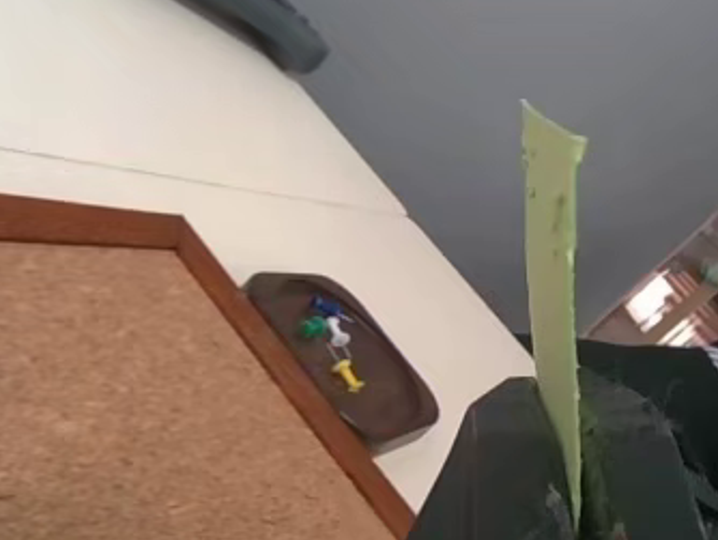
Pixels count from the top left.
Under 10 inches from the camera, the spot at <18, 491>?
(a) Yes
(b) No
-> a
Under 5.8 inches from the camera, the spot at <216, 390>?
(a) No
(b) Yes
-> a
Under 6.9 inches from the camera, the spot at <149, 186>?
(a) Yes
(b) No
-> b
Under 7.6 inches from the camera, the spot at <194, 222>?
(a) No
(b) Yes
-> a
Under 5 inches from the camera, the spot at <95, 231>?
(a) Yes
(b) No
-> b
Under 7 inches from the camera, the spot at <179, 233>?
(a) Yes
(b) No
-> b
